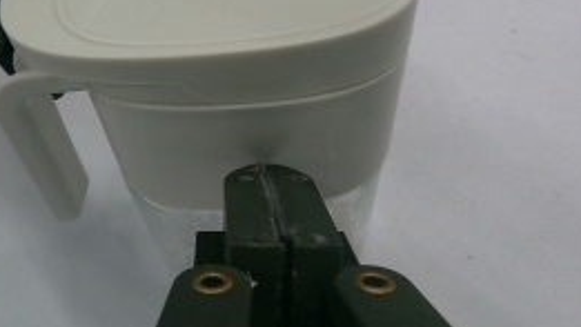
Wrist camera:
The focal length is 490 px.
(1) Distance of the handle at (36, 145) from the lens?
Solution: 0.149 m
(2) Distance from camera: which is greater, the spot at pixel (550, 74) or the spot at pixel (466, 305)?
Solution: the spot at pixel (550, 74)
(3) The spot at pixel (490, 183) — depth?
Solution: 0.204 m
